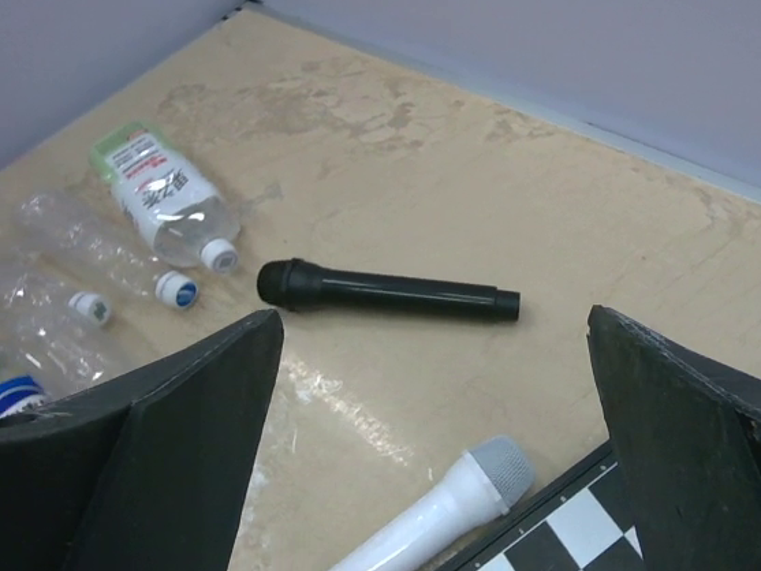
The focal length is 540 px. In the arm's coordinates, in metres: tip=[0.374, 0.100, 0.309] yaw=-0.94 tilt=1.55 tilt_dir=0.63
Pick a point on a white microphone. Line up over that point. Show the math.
White microphone: pixel (491, 476)
Spot straight below the gripper: (491, 532)
Offset right in the picture ≈ 0.003 m
Offset up in the picture ≈ 0.028 m
Picture right, in the arm's axes = (cos(yaw), sin(yaw)) = (cos(-0.94), sin(-0.94)) = (0.590, -0.808)
Picture up, in the arm's axes = (-sin(yaw), cos(yaw)) = (0.808, 0.590)
Move = offset right · picture right + offset up · picture up = 0.003 · (0.590, -0.808) + 0.028 · (0.808, 0.590) = (0.024, 0.014) m
Goal = tip + move = (0.374, 0.100) + (0.024, 0.014) = (0.398, 0.114) m
Length of the move = √(0.024² + 0.014²) = 0.028 m
Lined up to begin with (within 0.02 m)? 0.028 ≥ 0.02, so no
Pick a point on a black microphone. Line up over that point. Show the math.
Black microphone: pixel (294, 284)
Spot straight below the gripper: (491, 532)
Offset right in the picture ≈ -0.158 m
Offset up in the picture ≈ 0.194 m
Picture right, in the arm's axes = (cos(yaw), sin(yaw)) = (cos(-0.94), sin(-0.94)) = (0.590, -0.808)
Picture up, in the arm's axes = (-sin(yaw), cos(yaw)) = (0.808, 0.590)
Move = offset right · picture right + offset up · picture up = -0.158 · (0.590, -0.808) + 0.194 · (0.808, 0.590) = (0.064, 0.242) m
Goal = tip + move = (0.374, 0.100) + (0.064, 0.242) = (0.438, 0.342) m
Length of the move = √(0.064² + 0.242²) = 0.250 m
Lined up to begin with (within 0.02 m)? 0.250 ≥ 0.02, so no
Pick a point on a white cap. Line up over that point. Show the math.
White cap: pixel (175, 288)
Spot straight below the gripper: (491, 532)
Offset right in the picture ≈ -0.279 m
Offset up in the picture ≈ 0.206 m
Picture right, in the arm's axes = (cos(yaw), sin(yaw)) = (cos(-0.94), sin(-0.94)) = (0.590, -0.808)
Picture up, in the arm's axes = (-sin(yaw), cos(yaw)) = (0.808, 0.590)
Move = offset right · picture right + offset up · picture up = -0.279 · (0.590, -0.808) + 0.206 · (0.808, 0.590) = (0.002, 0.347) m
Goal = tip + move = (0.374, 0.100) + (0.002, 0.347) = (0.376, 0.447) m
Length of the move = √(0.002² + 0.347²) = 0.347 m
Lined up to begin with (within 0.02 m)? 0.347 ≥ 0.02, so no
